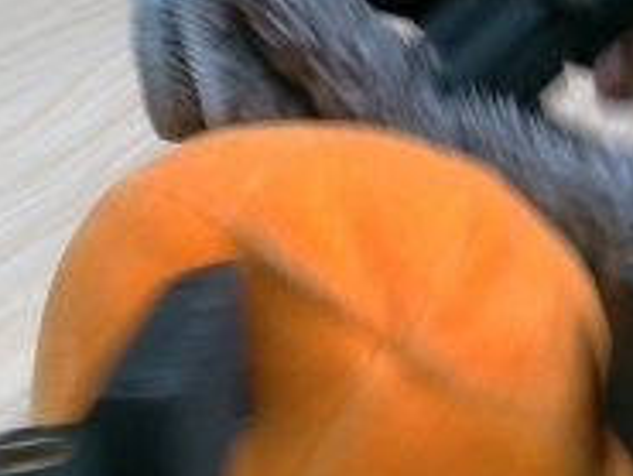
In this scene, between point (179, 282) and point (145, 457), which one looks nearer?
point (145, 457)

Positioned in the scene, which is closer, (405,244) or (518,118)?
(405,244)

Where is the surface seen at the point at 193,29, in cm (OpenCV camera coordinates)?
(-2.3, -4.0, 14.5)

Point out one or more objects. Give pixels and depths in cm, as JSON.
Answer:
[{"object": "orange plush", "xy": [388, 371], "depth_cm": 8.7}]

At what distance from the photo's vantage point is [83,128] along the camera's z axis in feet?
1.13

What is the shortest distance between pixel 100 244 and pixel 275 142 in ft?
0.09

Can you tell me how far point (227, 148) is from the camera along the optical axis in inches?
4.23

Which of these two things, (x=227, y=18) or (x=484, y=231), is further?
(x=227, y=18)

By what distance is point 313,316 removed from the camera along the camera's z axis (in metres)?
0.09

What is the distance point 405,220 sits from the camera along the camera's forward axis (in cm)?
9.7

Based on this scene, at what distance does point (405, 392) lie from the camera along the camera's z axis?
0.09m

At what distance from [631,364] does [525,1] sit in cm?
10.4

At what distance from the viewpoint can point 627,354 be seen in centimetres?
9.1

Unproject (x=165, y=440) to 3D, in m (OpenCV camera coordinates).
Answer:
(-0.014, 0.019, 0.068)

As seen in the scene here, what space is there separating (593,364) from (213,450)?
0.168ft

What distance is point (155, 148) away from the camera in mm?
336

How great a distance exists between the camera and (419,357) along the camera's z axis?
8.7 cm
